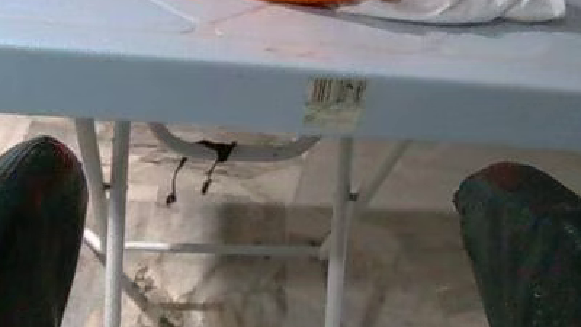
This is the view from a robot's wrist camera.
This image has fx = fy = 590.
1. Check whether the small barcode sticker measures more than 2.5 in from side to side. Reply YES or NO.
NO.
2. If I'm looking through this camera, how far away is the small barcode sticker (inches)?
12.8 in.
